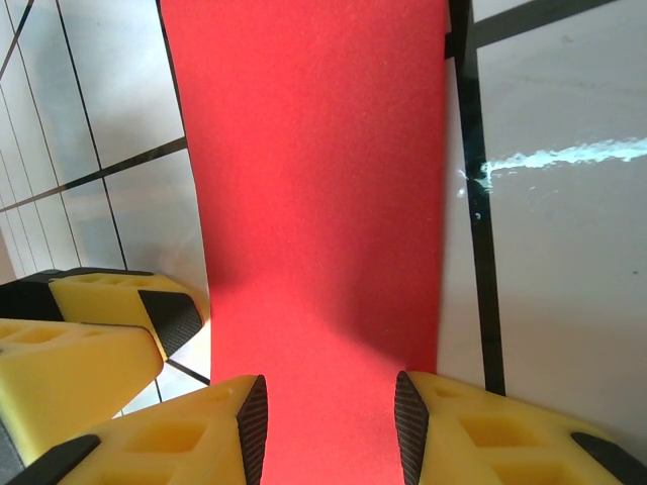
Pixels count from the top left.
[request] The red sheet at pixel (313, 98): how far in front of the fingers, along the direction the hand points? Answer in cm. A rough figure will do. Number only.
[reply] 3
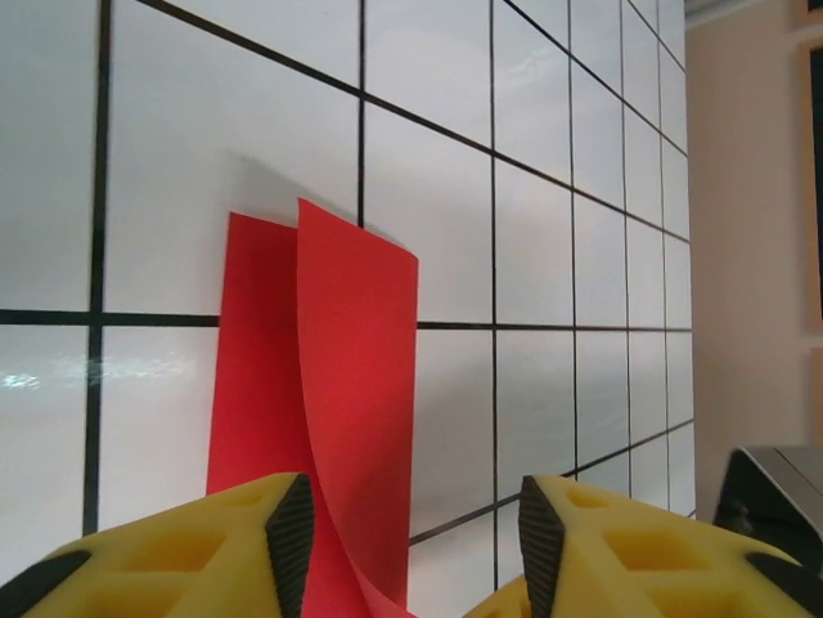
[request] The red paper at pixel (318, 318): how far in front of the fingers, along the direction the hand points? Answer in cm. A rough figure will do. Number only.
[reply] 11
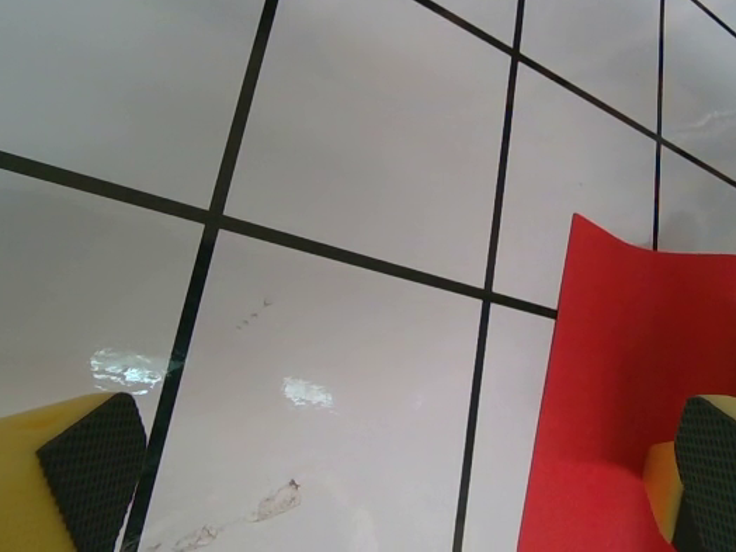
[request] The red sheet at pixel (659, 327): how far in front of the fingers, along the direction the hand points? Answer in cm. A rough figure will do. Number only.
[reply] 13
